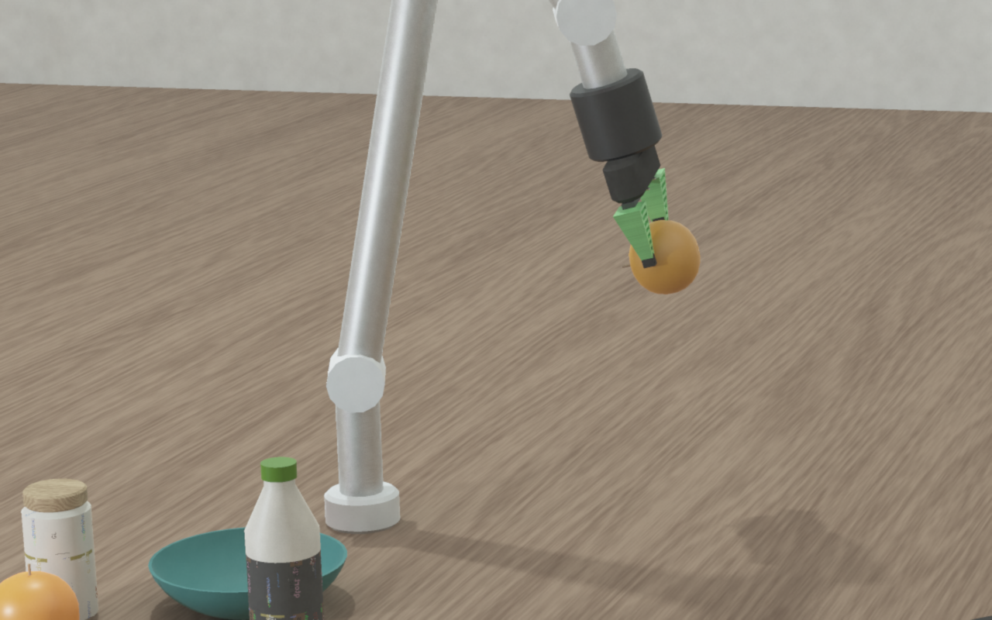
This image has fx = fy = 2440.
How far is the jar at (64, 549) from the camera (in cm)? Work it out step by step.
Physical size ≈ 6.1 cm
Edge pixels: (25, 552), (94, 547)
Apparent size = √((94 − 25)² + (552 − 547)²) = 69 px
Depth = focal length × physical size / apparent size = 2440 × 6.1 / 69 = 215.7 cm
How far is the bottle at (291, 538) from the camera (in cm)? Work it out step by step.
Physical size ≈ 6.1 cm
Edge pixels: (245, 541), (319, 537)
Apparent size = √((319 − 245)² + (541 − 537)²) = 74 px
Depth = focal length × physical size / apparent size = 2440 × 6.1 / 74 = 201.1 cm
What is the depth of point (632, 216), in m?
2.338
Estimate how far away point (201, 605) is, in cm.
217.5
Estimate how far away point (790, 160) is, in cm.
442.3
